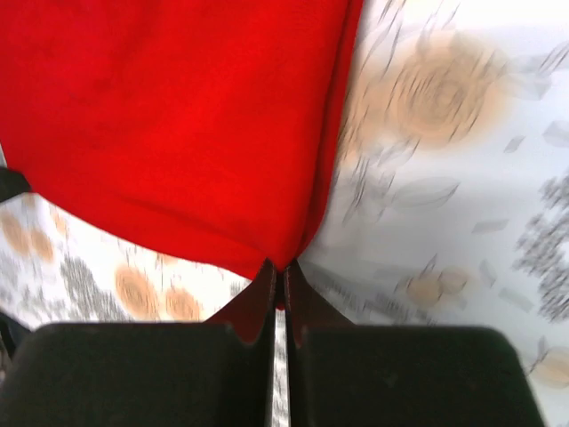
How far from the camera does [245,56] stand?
0.122 m

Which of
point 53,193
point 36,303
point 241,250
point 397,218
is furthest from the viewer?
point 36,303

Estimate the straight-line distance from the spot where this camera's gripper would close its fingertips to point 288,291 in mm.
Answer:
47

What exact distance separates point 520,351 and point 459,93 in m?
0.089

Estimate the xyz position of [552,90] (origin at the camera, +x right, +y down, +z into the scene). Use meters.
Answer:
(0.070, -0.033, 0.091)

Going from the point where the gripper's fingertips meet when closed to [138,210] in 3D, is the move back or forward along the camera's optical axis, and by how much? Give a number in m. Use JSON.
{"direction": "forward", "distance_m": 0.034}

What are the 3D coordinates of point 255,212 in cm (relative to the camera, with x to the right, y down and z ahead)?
(-1.2, -0.2, 14.1)

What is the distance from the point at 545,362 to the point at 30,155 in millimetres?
276

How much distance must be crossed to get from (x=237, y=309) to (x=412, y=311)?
0.253ft

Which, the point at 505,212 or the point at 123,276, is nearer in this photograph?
the point at 505,212

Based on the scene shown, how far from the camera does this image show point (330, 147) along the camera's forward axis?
12.3 centimetres

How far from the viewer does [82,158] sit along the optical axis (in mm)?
189

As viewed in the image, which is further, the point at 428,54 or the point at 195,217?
the point at 195,217

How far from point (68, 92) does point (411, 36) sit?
165 mm

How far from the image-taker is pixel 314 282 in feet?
0.497

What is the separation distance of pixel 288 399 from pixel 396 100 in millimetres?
91

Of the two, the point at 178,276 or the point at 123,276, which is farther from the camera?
the point at 123,276

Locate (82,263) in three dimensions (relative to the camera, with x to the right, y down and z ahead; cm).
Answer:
(-14.5, 3.3, 24.7)

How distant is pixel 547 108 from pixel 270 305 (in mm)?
90

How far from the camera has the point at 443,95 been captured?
103mm

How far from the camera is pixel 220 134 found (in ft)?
0.455

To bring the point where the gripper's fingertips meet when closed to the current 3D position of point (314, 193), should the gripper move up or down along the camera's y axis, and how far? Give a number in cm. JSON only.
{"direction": "up", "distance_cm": 2.8}

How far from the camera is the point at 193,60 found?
13.4 cm

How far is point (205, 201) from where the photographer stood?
0.504 ft

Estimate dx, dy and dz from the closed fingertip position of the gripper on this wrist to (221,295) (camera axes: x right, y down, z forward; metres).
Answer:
(-0.032, 0.022, 0.035)

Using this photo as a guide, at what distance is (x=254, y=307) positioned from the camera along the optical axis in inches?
3.49

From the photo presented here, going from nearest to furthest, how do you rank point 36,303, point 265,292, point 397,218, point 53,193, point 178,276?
point 265,292 → point 397,218 → point 178,276 → point 53,193 → point 36,303
